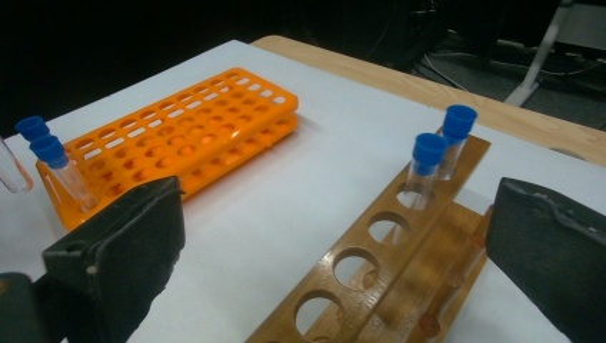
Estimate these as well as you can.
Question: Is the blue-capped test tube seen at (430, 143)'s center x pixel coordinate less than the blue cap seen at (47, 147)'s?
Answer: no

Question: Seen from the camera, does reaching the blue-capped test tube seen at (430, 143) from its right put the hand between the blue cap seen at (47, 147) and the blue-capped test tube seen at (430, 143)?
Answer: no

